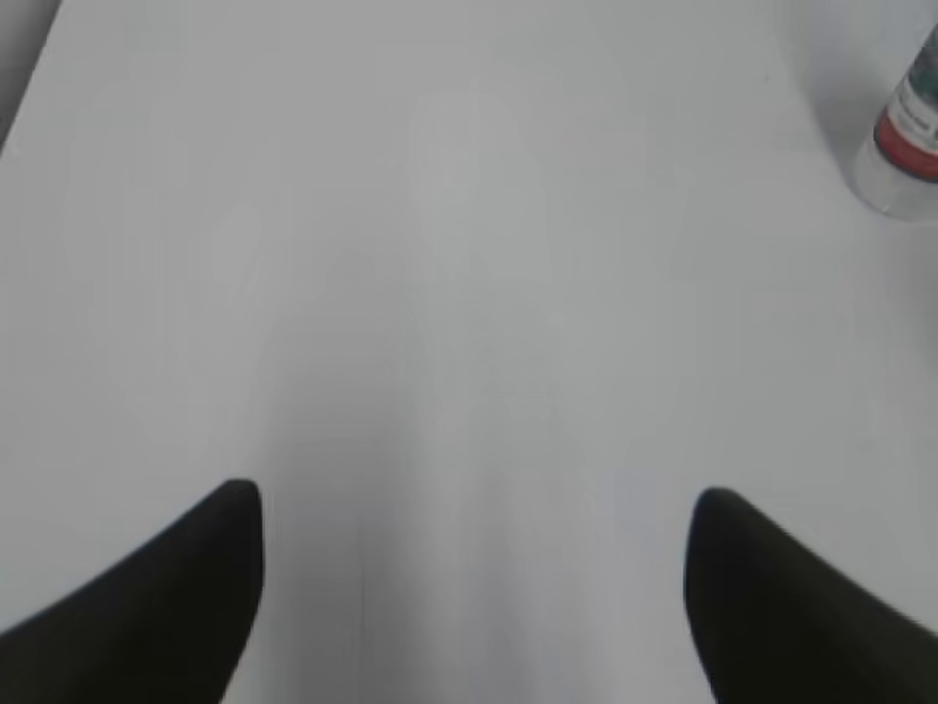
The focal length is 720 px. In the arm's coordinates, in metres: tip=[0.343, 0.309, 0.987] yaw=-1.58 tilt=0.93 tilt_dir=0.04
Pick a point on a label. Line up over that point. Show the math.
Label: at (906, 128)
Spot straight below the gripper: (505, 670)
Gap right in the picture ≈ 0.169 m
Gap up in the picture ≈ 0.198 m
Picture right, in the arm's axes = (cos(yaw), sin(yaw)) = (cos(-1.58), sin(-1.58)) = (-0.009, -1.000)
Picture up, in the arm's axes = (-sin(yaw), cos(yaw)) = (1.000, -0.009)
Move = gap right × picture right + gap up × picture up = 0.169 × (-0.009, -1.000) + 0.198 × (1.000, -0.009) = (0.196, -0.171) m
Goal = tip + move = (0.343, 0.309) + (0.196, -0.171) = (0.539, 0.138) m
Length of the move = √(0.196² + (-0.171)²) = 0.260 m
Lined up to begin with (within 0.02 m)? 0.260 ≥ 0.02, so no
